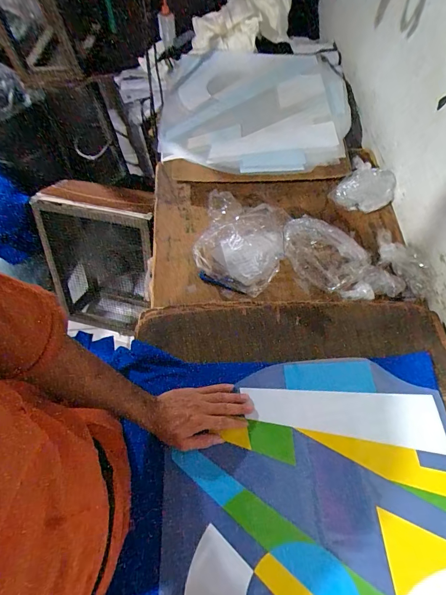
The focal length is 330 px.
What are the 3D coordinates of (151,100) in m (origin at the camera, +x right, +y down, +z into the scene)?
(-0.247, -0.677, 1.138)

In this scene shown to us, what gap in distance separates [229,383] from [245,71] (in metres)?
0.942

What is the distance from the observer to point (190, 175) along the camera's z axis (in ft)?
2.791

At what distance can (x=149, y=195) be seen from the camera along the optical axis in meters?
1.253

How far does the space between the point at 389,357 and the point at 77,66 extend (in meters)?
1.452

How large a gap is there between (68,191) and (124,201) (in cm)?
21.0

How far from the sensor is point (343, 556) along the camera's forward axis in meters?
0.481

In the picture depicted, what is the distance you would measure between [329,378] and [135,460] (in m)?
0.363

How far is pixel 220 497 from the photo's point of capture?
526mm

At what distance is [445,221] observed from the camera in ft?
2.129

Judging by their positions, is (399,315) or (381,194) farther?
(381,194)

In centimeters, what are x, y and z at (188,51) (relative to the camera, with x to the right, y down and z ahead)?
(-11.9, -84.3, 113.4)

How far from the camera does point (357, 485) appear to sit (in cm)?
52.5

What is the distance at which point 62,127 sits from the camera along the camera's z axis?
1.460 metres

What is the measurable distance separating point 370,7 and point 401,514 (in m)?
1.157

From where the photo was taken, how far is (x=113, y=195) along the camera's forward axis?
125.2 cm

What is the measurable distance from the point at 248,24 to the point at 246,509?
4.140 feet

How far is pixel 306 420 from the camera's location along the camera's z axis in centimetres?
57.3

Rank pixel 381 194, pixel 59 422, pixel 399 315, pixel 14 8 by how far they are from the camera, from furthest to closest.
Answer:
pixel 14 8 > pixel 381 194 > pixel 399 315 > pixel 59 422

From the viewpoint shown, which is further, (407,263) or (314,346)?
(407,263)

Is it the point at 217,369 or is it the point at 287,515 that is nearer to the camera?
the point at 287,515

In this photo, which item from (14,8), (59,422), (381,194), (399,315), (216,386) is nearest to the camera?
(59,422)

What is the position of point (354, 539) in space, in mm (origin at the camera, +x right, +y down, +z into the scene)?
(195, 359, 491)
